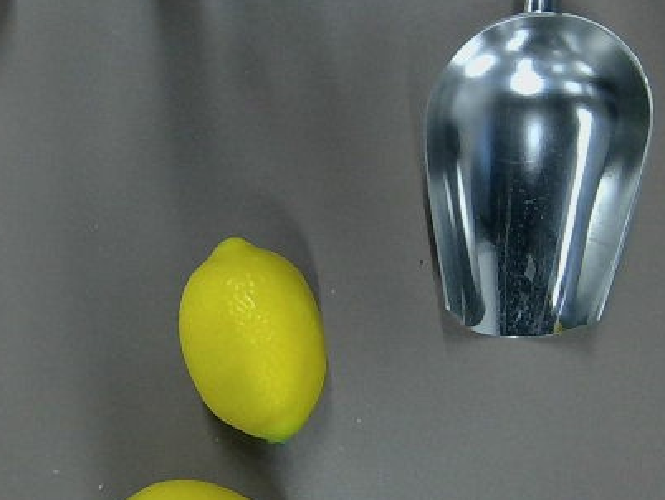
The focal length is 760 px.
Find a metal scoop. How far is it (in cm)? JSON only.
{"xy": [540, 106], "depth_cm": 34.0}
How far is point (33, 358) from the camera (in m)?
0.40
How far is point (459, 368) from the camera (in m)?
0.37
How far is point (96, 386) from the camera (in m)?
0.39
